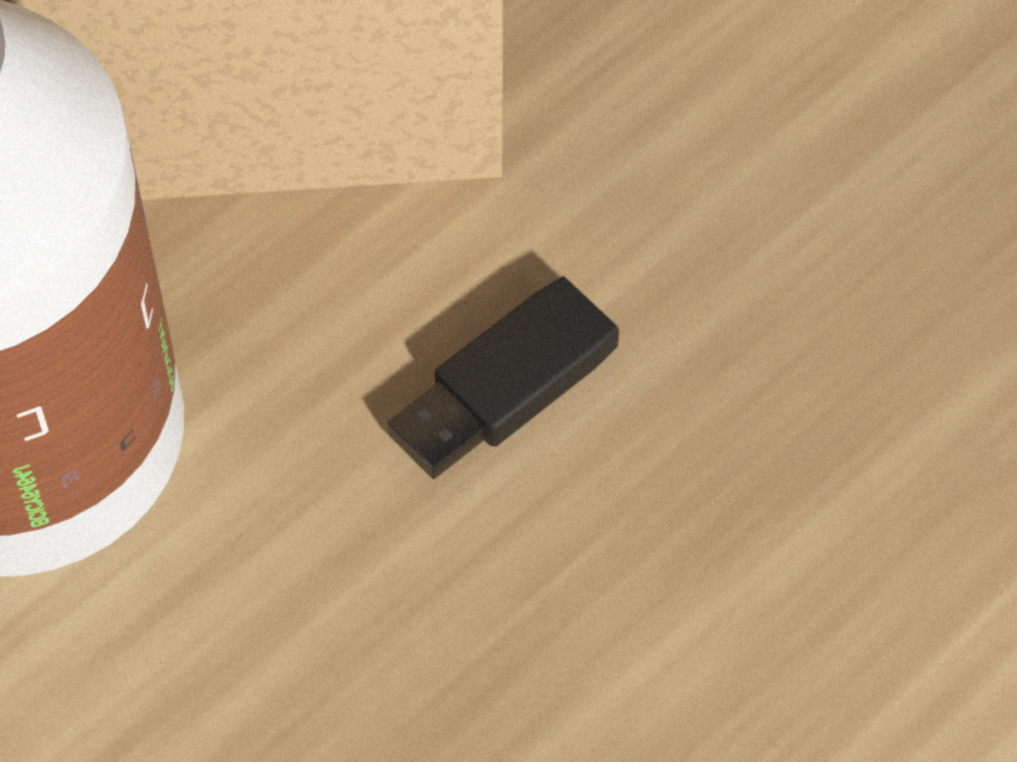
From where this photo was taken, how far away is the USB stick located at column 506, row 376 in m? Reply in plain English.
0.442 m.
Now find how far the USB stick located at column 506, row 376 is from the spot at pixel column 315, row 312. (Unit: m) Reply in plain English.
Just about 0.039 m.
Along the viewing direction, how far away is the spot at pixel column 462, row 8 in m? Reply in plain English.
0.428 m, roughly.
